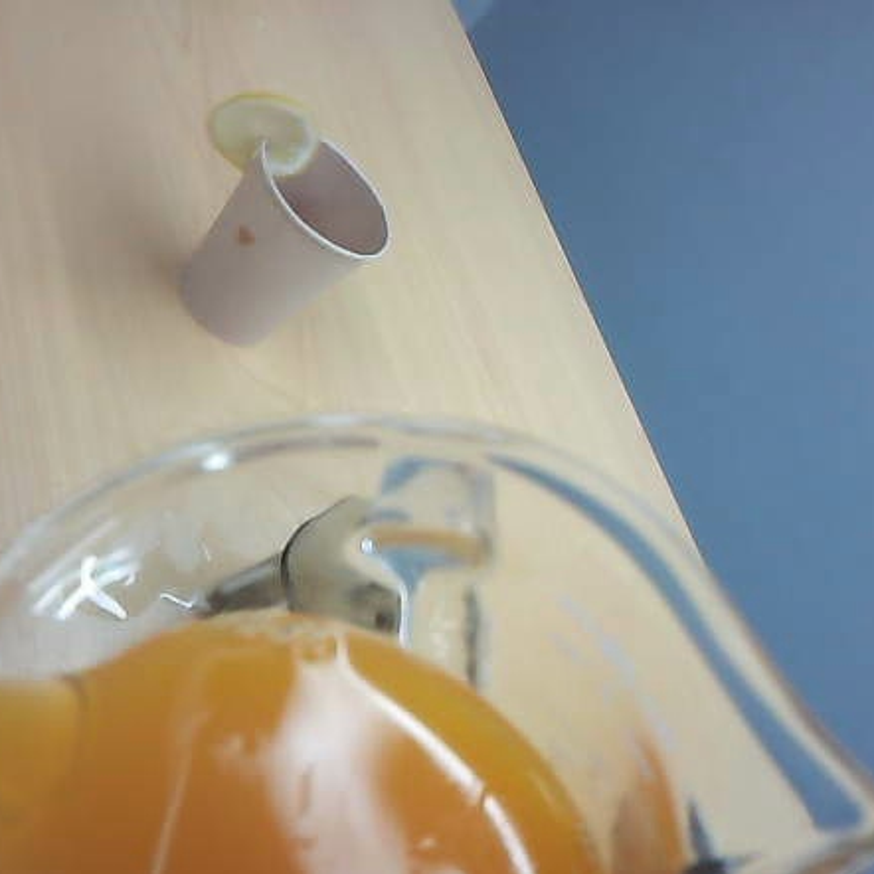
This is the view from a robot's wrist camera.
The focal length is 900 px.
(1) The cup at (289, 236) — how long is it?
1) 36.3 cm
2) 24.3 cm
3) 10.9 cm
4) 16.3 cm
Solution: 3
(2) Estimate the true distance between the cup at (289, 236) and the lemon slice at (250, 119).
1) 5.2 cm
2) 8.9 cm
Solution: 1
